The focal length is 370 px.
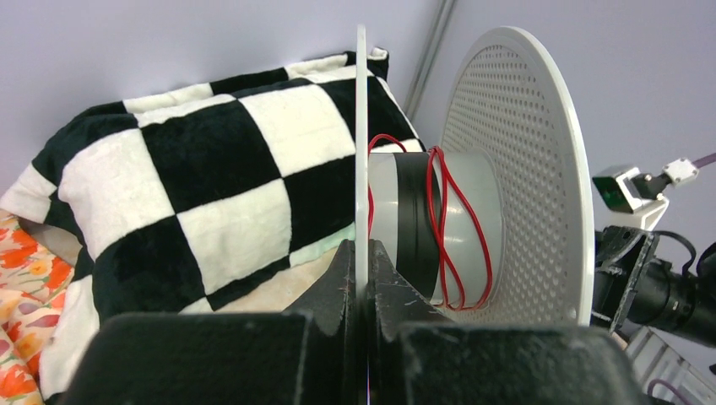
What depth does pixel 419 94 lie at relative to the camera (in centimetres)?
98.5

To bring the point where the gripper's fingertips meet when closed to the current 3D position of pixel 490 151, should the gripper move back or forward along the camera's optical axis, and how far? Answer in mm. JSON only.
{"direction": "forward", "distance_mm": 47}

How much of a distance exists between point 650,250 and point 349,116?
47.8 cm

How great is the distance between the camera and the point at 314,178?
576 mm

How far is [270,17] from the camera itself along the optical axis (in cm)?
63.3

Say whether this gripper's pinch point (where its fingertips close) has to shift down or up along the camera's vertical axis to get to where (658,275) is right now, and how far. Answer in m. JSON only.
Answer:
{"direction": "down", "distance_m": 0.046}

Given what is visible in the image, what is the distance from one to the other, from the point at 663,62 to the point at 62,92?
913mm

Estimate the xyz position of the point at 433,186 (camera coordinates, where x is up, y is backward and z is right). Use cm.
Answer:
(0.9, -20.1, 3.8)

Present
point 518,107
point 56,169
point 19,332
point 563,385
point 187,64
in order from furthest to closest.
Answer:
point 187,64, point 56,169, point 19,332, point 518,107, point 563,385

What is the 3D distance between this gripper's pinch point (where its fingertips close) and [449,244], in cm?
6.3

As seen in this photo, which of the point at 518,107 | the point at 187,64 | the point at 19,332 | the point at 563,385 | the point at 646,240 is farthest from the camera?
the point at 187,64

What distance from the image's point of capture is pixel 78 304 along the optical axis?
1.562ft

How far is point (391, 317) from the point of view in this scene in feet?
0.262

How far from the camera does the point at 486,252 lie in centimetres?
18.4

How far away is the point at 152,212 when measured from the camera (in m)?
0.459

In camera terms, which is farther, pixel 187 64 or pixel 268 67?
pixel 268 67

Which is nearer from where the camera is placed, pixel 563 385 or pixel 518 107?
pixel 563 385

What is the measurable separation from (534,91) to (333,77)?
59.3 centimetres

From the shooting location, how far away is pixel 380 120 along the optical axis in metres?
0.684

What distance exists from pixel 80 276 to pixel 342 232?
399 millimetres

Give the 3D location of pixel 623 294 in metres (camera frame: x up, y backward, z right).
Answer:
(-0.074, -0.288, 0.207)

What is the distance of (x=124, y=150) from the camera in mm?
486

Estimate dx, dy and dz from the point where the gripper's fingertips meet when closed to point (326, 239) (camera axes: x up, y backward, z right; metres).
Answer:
(-0.046, -0.507, -0.068)

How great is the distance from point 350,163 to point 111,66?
0.387 metres

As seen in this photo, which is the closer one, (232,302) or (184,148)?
(184,148)

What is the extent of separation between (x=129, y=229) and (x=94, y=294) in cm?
9.7

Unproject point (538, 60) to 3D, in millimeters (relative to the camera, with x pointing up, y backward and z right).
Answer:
(57, -144, 69)
